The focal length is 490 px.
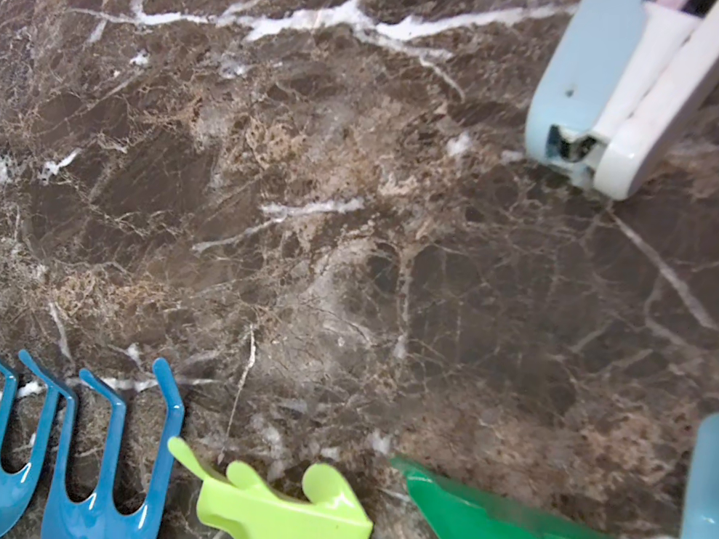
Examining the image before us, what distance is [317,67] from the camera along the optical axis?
22.5 cm

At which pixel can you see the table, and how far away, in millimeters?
(330, 237), 201 millimeters

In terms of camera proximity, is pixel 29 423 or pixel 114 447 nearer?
pixel 114 447

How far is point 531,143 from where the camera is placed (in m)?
0.16

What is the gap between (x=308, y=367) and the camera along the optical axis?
19.0 centimetres

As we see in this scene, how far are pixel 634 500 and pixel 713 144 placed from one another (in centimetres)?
10.5

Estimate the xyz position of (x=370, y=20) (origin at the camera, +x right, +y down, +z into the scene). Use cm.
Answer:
(0.4, -9.6, 22.0)

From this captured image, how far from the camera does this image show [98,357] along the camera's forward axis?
229 mm

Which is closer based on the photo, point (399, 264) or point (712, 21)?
point (712, 21)

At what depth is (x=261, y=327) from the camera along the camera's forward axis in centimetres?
20.2

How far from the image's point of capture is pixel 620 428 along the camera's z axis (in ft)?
0.49

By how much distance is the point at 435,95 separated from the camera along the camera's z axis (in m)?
0.20

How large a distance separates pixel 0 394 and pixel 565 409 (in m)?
0.28

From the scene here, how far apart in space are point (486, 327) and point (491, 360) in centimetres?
1.1

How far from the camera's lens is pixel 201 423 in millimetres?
201

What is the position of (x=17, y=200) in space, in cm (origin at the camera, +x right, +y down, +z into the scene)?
(-19.6, -3.6, 27.9)

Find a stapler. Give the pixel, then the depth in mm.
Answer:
(654, 49), 149 mm

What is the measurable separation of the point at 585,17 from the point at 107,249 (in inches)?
8.67

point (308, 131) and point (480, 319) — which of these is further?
point (308, 131)
